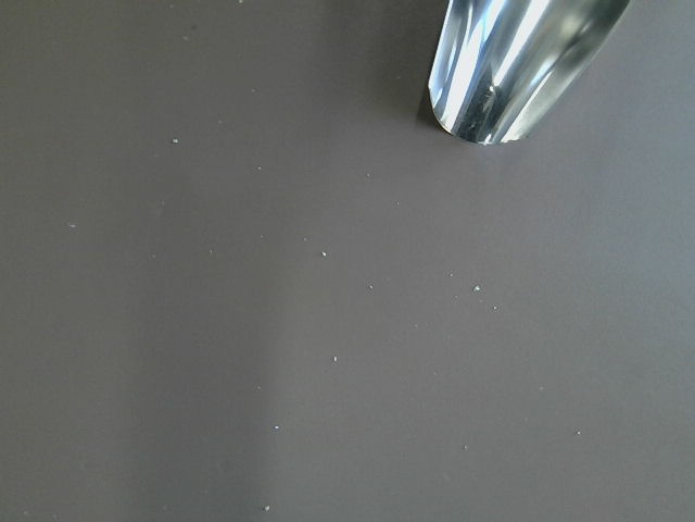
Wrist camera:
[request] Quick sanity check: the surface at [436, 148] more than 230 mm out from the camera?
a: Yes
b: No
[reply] a: Yes
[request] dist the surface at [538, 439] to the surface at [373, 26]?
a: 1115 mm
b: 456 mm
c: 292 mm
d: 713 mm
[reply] c: 292 mm
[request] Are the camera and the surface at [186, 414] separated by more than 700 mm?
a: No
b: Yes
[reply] a: No
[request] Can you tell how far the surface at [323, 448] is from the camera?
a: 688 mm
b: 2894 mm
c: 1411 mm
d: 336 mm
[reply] d: 336 mm
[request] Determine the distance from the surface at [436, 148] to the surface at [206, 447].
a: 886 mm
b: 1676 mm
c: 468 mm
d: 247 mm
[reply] d: 247 mm
